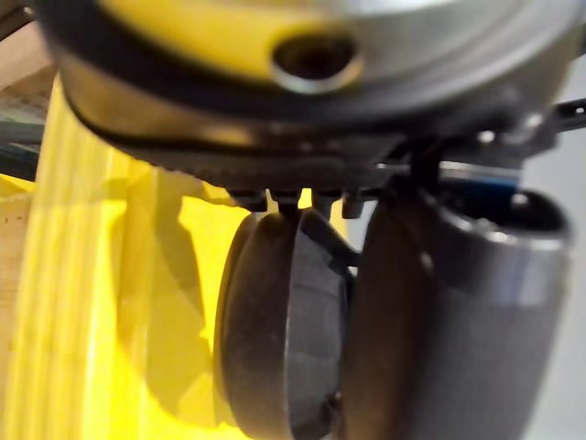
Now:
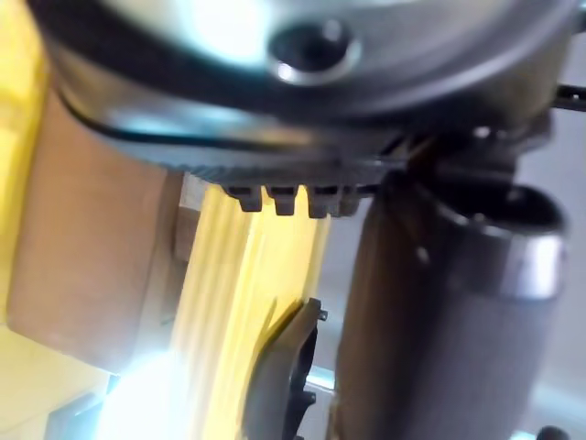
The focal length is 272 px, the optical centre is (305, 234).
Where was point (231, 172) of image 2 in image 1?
on the gripper
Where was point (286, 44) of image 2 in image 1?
moved
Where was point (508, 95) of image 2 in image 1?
on the gripper
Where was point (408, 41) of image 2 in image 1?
moved
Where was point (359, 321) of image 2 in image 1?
on the gripper
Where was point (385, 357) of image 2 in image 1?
on the gripper
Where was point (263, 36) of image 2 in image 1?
moved
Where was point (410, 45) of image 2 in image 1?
moved
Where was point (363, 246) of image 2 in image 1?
on the gripper
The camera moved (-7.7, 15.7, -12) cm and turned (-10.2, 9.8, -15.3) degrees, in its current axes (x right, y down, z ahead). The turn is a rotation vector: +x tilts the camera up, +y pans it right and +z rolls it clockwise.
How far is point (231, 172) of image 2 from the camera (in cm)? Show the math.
Match in image 1: it moves with the camera, so can't triangulate
Depth ≈ 6.8 cm
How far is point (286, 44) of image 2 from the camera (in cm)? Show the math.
Match in image 1: it moved, so can't triangulate
Depth ≈ 4.0 cm
